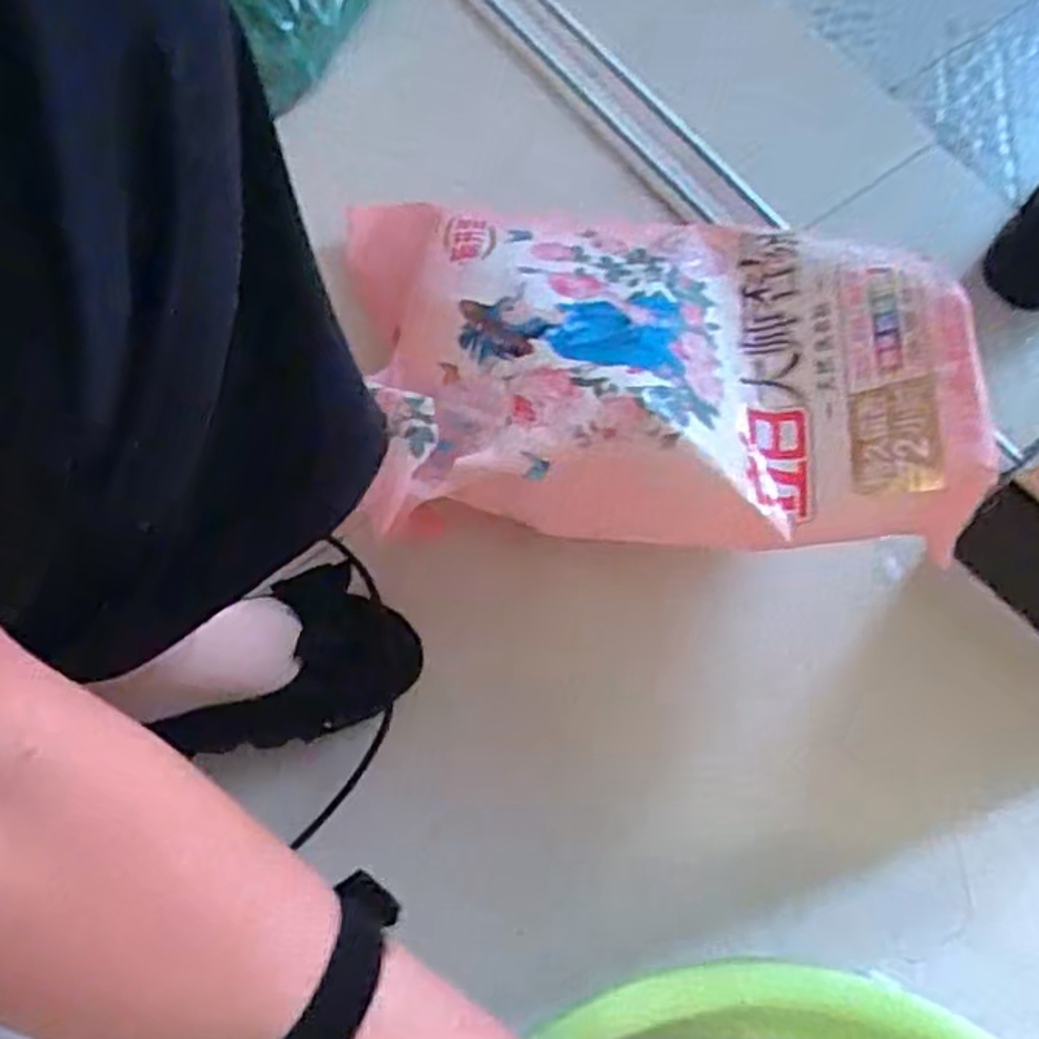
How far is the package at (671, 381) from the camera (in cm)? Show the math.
Opposite edges: (369, 381), (989, 410)
True span ≈ 38.7 cm
Span in the image = √((989 - 369)² + (410 - 381)²) = 621 px
Focal length ≈ 930 px
Distance from the camera = focal length × true span / span in the image = 930 × 38.7 / 621 = 58.0 cm
